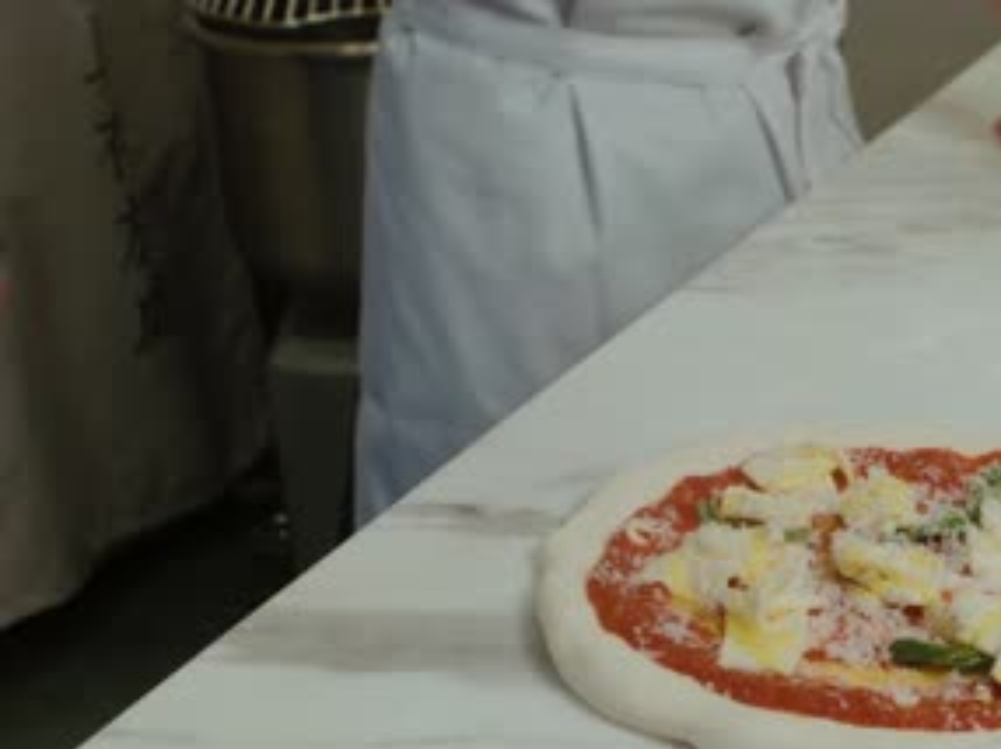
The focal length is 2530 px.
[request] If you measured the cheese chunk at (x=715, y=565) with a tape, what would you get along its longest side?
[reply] 6 cm.
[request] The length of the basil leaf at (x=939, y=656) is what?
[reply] 4 cm.
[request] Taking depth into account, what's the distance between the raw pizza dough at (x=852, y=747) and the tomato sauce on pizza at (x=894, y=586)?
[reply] 10 cm.
